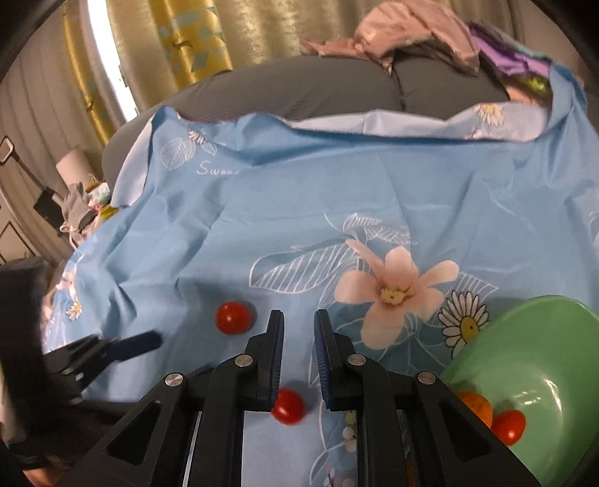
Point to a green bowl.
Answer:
(553,359)

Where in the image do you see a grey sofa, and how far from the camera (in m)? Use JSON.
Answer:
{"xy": [299, 86], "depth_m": 0.341}

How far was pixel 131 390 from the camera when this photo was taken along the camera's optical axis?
0.547 feet

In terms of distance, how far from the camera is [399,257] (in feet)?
0.645

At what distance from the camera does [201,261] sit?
0.230m

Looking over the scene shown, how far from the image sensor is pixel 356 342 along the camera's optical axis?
13.4 cm

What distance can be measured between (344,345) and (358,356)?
0.011 m

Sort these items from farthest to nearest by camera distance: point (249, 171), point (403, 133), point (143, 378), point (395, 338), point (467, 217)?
point (249, 171) → point (403, 133) → point (467, 217) → point (143, 378) → point (395, 338)

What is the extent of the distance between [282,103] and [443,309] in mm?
405

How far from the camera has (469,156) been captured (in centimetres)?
28.6

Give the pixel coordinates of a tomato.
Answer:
[508,426]

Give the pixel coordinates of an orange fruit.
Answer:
[476,406]

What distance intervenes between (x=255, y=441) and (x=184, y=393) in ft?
0.373

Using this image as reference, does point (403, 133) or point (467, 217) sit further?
point (403, 133)

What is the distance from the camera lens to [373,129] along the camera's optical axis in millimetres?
344

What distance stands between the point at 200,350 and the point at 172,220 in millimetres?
223

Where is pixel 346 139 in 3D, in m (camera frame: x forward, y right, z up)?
(0.368, 0.086, 0.210)

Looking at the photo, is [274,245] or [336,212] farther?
[336,212]

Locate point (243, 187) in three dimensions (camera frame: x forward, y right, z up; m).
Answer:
(0.358, -0.089, 0.113)

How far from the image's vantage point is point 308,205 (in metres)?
0.287

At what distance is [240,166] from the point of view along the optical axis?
41.2 centimetres
